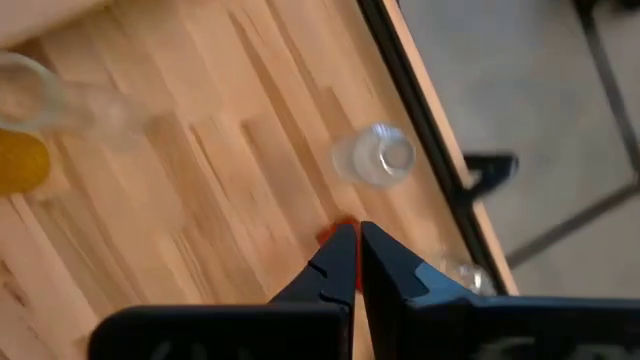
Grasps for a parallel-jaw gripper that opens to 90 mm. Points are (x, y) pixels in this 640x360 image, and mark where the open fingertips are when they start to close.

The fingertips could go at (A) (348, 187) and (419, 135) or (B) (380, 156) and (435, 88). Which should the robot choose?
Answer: A

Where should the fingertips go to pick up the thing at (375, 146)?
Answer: [[349, 189], [408, 121]]

